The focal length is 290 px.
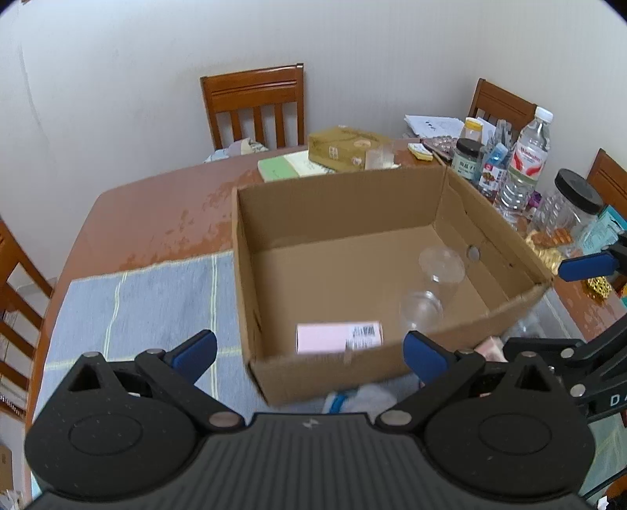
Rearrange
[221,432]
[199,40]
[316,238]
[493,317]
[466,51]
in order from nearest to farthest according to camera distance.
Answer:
[221,432] → [493,317] → [316,238] → [199,40] → [466,51]

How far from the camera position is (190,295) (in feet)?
1.133

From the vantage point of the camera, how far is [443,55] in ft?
3.266

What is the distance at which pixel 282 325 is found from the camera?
1.040 feet

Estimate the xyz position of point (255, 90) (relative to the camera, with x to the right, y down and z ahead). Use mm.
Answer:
(-203, -644, 935)

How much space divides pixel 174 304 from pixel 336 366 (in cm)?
23.5

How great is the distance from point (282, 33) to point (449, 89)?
84.0cm

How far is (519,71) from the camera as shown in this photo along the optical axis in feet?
2.678

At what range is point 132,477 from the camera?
1.38 inches

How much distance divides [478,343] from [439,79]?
1342 millimetres

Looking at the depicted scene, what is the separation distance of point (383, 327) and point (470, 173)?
16.18 inches

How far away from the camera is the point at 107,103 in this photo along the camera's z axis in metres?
0.811

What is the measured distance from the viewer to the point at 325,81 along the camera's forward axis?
1027 millimetres

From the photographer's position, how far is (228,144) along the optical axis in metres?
1.055

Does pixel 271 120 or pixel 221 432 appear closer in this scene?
pixel 221 432

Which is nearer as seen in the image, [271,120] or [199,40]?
[199,40]

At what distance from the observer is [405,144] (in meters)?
0.666

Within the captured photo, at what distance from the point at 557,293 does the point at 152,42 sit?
134.4 cm

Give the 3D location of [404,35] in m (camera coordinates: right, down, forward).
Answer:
(0.402, -0.977, 0.916)

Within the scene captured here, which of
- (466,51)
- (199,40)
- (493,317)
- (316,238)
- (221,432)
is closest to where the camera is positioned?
(221,432)

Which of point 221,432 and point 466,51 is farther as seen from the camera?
point 466,51

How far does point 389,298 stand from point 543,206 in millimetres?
311

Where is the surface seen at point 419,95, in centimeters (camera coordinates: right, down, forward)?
(51.0, -79.2, 114.0)
